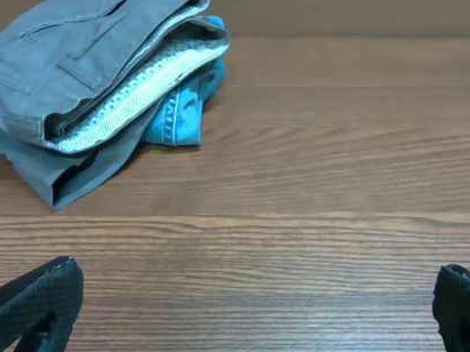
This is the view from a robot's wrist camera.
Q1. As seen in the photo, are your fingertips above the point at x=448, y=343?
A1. Yes

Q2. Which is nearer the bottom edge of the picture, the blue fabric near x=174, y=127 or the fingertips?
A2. The fingertips

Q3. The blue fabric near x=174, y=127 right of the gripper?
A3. No

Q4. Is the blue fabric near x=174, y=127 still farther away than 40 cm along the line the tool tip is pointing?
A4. No

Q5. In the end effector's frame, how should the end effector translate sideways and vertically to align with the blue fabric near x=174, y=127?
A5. Left 8.5 cm, then down 7.0 cm

